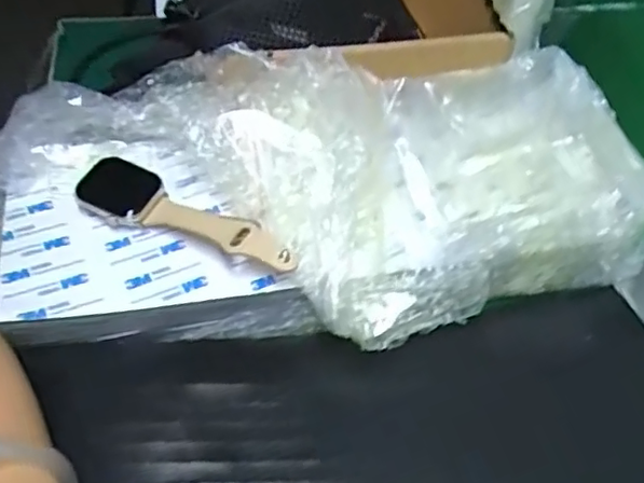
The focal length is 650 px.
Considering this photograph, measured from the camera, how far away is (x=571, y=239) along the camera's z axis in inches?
13.37

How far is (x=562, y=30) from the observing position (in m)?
0.708

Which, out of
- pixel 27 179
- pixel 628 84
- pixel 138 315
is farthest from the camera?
pixel 628 84

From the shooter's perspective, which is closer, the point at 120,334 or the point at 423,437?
the point at 120,334

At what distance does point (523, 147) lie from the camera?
37.0 centimetres

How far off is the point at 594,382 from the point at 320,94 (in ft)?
0.725

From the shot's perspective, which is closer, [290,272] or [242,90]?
[290,272]

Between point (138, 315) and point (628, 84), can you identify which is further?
point (628, 84)

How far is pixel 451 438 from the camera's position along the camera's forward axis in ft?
1.180

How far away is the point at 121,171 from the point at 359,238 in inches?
5.31

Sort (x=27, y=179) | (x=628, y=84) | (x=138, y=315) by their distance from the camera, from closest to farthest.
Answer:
(x=138, y=315) → (x=27, y=179) → (x=628, y=84)

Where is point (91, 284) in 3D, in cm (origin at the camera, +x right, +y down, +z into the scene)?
(-11.4, 2.1, 32.0)

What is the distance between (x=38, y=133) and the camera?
36.6cm

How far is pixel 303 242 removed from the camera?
0.327 metres

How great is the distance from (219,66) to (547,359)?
0.808 feet

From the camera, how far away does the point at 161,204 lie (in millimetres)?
348

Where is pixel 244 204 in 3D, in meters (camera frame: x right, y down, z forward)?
(-0.042, -0.020, 0.348)

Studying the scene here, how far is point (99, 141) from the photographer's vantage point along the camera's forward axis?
0.370 metres

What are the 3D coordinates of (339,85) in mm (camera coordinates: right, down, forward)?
(10, -88, 364)

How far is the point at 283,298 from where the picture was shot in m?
0.329

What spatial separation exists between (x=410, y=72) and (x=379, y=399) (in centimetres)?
19.7

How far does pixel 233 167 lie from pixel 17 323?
5.18 inches

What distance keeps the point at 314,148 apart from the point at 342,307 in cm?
9.2
